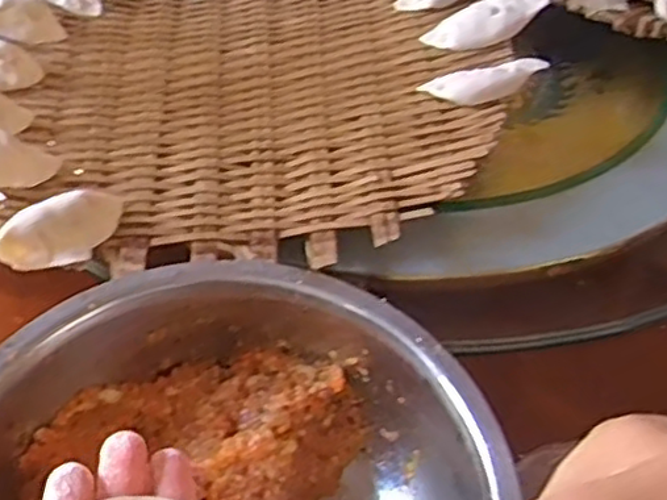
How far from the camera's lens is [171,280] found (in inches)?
14.96

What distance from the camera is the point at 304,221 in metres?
0.45

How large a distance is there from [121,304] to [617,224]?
1.100ft

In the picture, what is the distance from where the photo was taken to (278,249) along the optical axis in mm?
433

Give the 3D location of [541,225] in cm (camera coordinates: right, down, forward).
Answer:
(13.1, -1.5, 50.4)

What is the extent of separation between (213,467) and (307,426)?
5.6cm

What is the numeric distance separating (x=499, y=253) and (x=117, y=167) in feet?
0.79

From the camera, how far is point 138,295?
373mm

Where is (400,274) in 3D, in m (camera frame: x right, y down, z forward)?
(0.039, 0.014, 0.464)

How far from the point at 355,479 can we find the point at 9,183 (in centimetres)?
25.1

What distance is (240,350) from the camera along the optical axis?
1.345ft

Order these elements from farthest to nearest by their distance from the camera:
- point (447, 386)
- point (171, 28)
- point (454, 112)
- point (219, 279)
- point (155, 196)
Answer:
point (171, 28) > point (454, 112) > point (155, 196) > point (219, 279) > point (447, 386)

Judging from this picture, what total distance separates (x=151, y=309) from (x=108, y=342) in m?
0.03

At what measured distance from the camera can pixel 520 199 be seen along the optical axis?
0.50 meters

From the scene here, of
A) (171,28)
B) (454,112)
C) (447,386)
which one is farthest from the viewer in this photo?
(171,28)

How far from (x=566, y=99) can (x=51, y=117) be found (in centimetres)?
36.1

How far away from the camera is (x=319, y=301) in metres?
0.38

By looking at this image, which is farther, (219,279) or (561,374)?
(561,374)

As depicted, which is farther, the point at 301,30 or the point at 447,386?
the point at 301,30

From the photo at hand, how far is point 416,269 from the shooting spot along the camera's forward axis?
1.536 feet

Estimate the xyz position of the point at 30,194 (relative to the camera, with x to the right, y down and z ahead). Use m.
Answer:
(-0.172, -0.032, 0.442)

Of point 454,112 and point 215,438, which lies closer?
point 215,438

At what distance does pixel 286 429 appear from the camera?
14.98 inches
